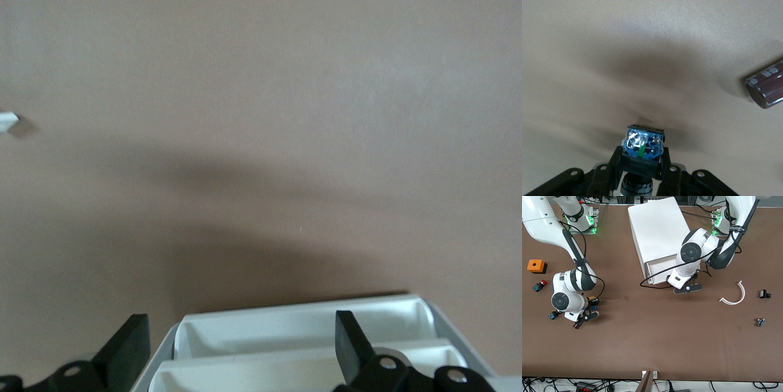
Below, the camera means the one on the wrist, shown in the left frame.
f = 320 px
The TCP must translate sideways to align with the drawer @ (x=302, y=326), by 2.0 in to the right.
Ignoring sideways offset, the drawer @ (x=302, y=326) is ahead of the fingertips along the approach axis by 6.2 in.
